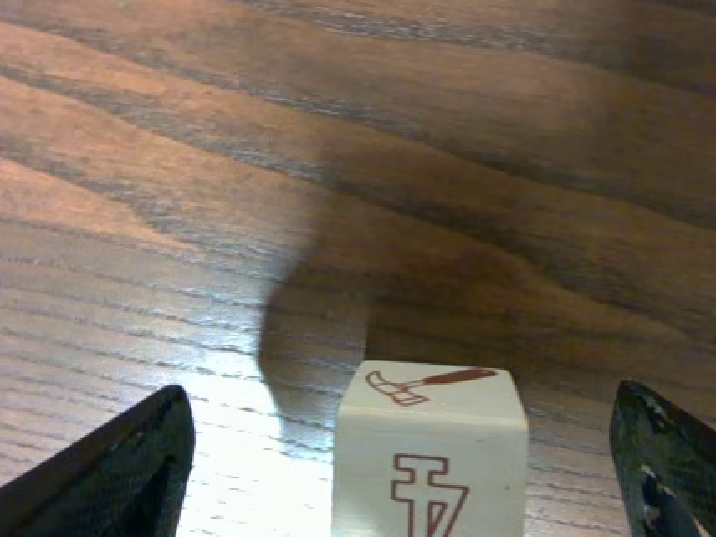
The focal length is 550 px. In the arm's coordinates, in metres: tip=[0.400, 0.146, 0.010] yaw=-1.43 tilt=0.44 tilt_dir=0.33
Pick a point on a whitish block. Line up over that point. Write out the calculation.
Whitish block: pixel (432, 420)
Spot straight below the gripper: (390, 432)
Offset right in the picture ≈ 0.008 m
Offset up in the picture ≈ 0.006 m
Picture right, in the arm's axes = (cos(yaw), sin(yaw)) = (cos(-1.43), sin(-1.43)) = (0.140, -0.990)
Picture up, in the arm's axes = (-sin(yaw), cos(yaw)) = (0.990, 0.140)
Move = offset right * picture right + offset up * picture up = 0.008 * (0.140, -0.990) + 0.006 * (0.990, 0.140) = (0.007, -0.007) m
Goal = tip + move = (0.400, 0.146) + (0.007, -0.007) = (0.407, 0.139) m
Distance to move = sqrt(0.007^2 + (-0.007)^2) = 0.010 m
Already lined up (within 0.02 m)? 0.010 < 0.02, so yes
